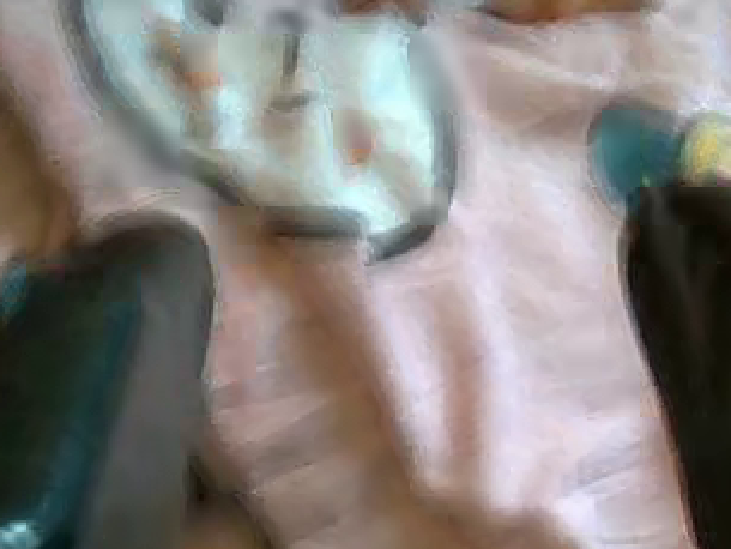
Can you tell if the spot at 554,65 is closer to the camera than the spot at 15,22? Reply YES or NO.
NO
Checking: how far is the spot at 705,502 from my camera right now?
It's about 8.0 cm away.
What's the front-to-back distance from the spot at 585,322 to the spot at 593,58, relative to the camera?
Estimated 8.4 cm.
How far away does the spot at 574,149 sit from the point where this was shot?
About 39.2 cm.
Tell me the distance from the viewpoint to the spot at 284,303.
It's 31.4 cm away.
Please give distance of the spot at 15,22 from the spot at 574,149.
21.3 cm
